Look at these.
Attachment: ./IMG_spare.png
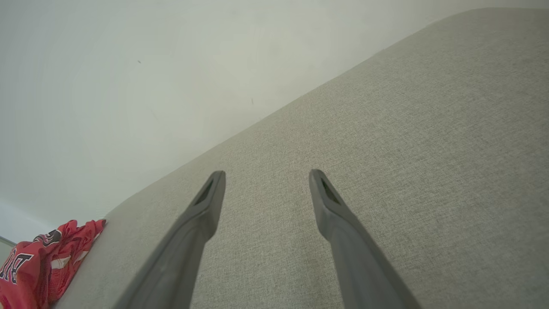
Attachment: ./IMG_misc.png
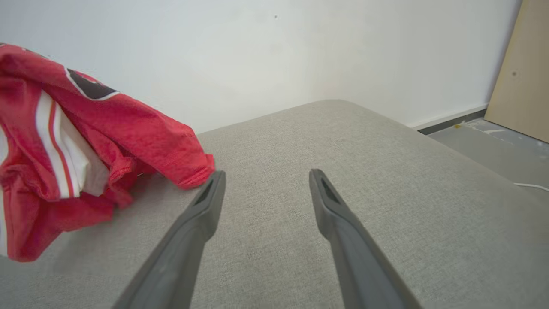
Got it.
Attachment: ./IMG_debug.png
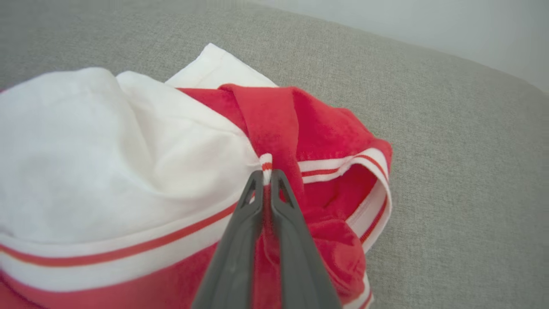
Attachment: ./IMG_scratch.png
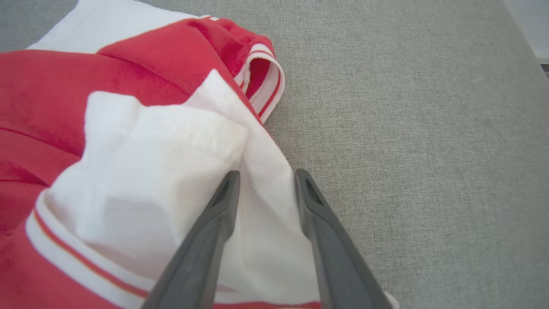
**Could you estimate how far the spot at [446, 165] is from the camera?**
Around 14.7 centimetres.

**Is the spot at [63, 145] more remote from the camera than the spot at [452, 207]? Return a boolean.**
False

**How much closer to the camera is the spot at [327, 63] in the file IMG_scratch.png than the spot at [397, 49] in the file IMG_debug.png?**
7.3 centimetres.

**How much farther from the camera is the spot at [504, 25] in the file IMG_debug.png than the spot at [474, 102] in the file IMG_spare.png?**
12.2 centimetres.

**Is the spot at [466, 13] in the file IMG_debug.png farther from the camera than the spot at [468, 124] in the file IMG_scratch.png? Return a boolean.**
True

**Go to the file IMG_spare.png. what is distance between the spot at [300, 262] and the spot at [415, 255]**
Around 8.8 centimetres.

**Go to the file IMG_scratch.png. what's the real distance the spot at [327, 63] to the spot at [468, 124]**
Around 11.8 centimetres.

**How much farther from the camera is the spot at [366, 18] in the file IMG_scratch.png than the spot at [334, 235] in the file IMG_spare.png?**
10.4 centimetres.

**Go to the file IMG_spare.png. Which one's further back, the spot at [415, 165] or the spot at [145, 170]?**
The spot at [145, 170].

